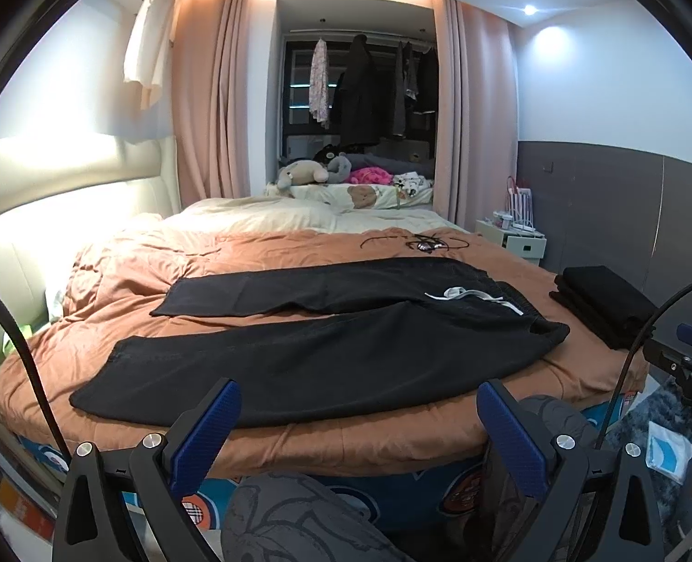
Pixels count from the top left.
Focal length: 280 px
- which farther the white drawstring seen at x=451, y=292 or the orange bedspread seen at x=262, y=258: the orange bedspread
- direct distance the white drawstring seen at x=451, y=292–the orange bedspread seen at x=262, y=258: 58.3 cm
- range to the spot at x=338, y=231: 127.1 cm
- the spot at x=582, y=333 camera distance: 46.7 cm
- the spot at x=171, y=280 depth (from camera): 74.3 cm
- more distant of the spot at x=233, y=116 / the spot at x=232, y=510: the spot at x=233, y=116
- the spot at x=152, y=196 camera depth: 133.7 cm
- the spot at x=233, y=116 → the spot at x=232, y=510 length: 193.0 cm
